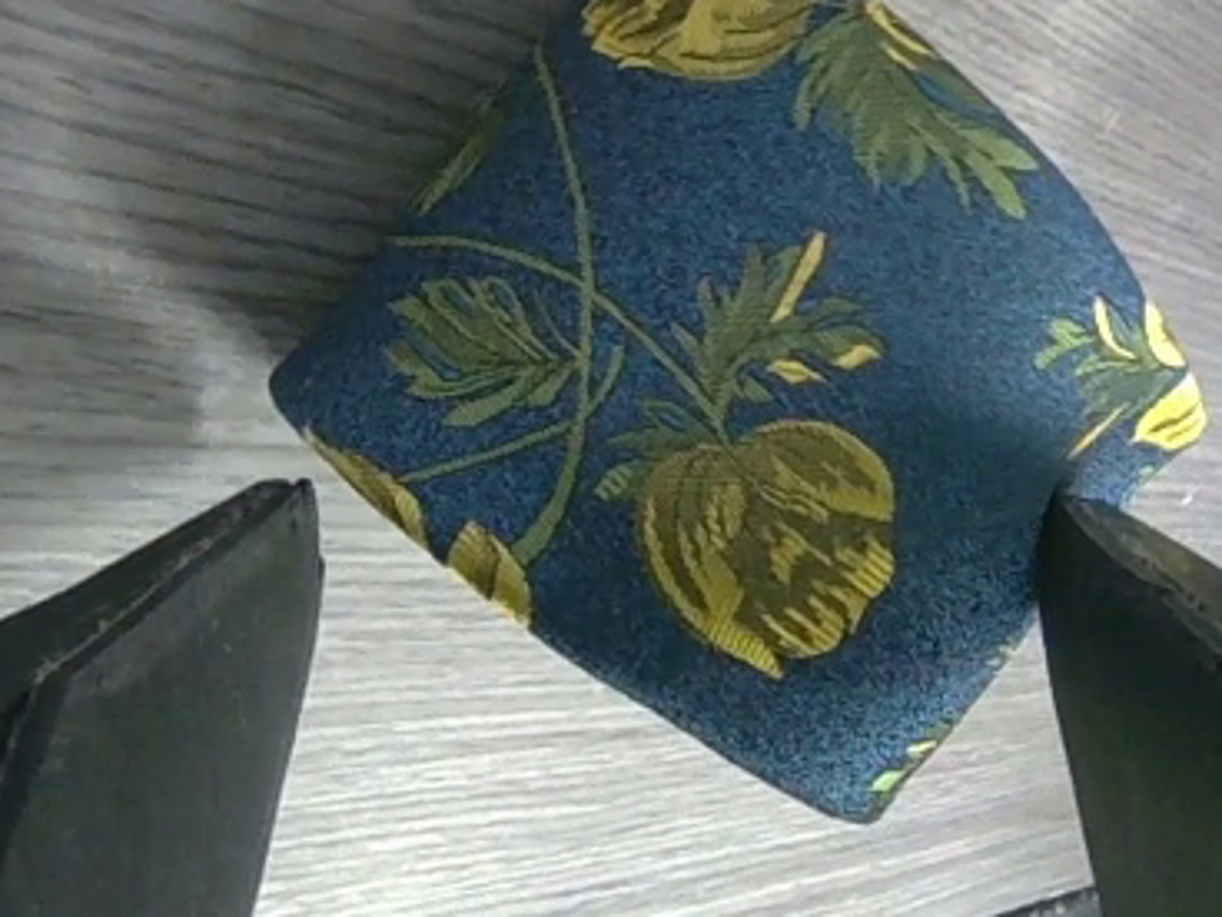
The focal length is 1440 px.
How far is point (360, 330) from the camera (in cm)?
13.4
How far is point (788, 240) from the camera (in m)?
0.126
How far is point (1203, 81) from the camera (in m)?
0.252
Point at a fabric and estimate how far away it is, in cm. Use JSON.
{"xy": [732, 357], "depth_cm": 12.6}
